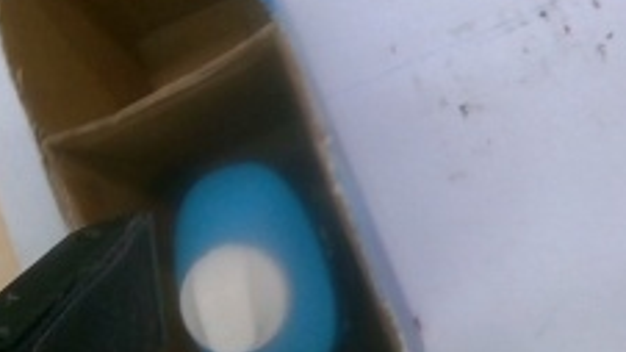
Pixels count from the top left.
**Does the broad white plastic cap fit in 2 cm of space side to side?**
nope

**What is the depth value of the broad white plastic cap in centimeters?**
17.4 cm

